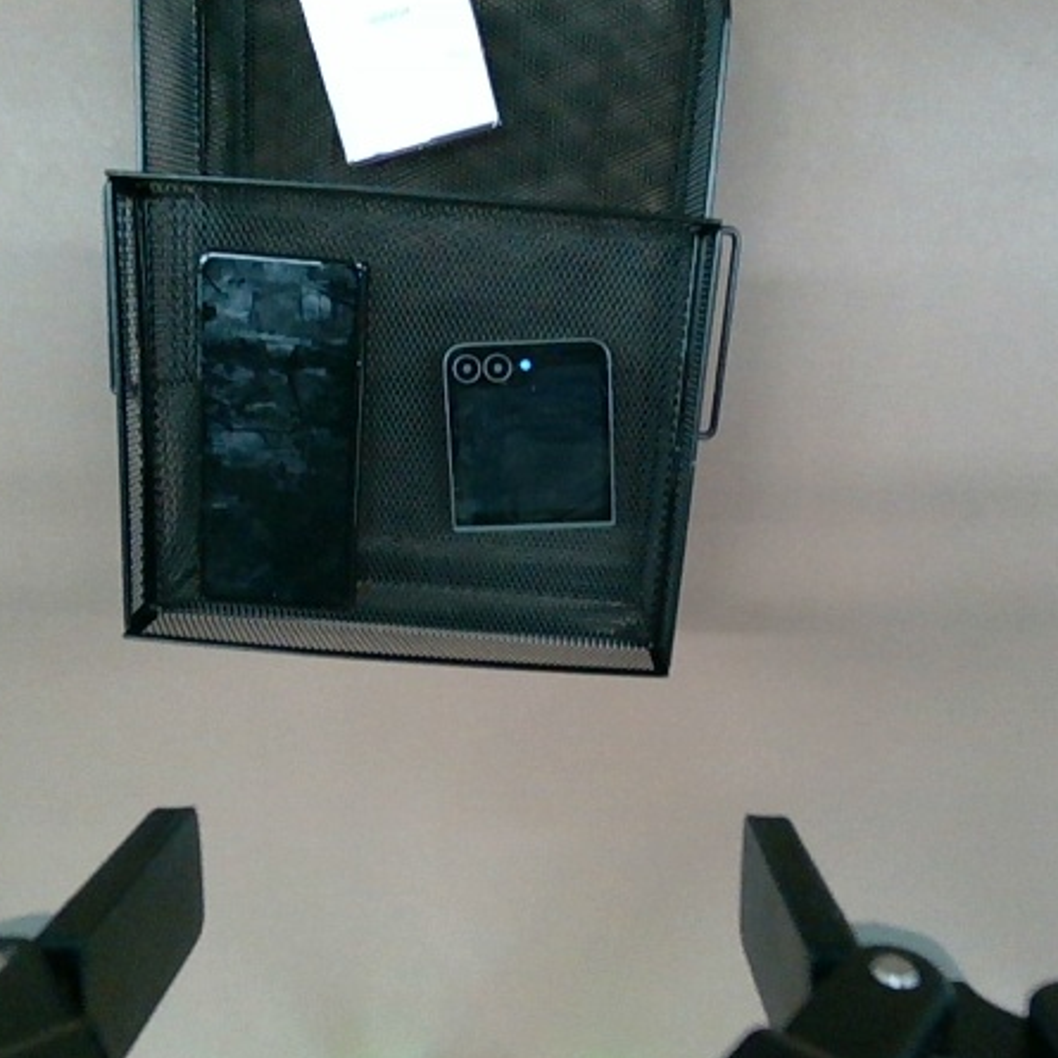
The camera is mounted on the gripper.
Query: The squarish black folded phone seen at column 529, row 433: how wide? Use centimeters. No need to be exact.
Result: 7 cm.
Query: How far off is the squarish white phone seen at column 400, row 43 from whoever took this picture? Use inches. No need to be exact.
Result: 18 in.
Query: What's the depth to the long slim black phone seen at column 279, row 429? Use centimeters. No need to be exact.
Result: 41 cm.
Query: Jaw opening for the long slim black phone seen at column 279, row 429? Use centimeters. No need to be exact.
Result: 7 cm.
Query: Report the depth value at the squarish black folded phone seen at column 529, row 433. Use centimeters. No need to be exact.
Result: 40 cm.
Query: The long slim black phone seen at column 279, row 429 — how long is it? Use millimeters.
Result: 159 mm.
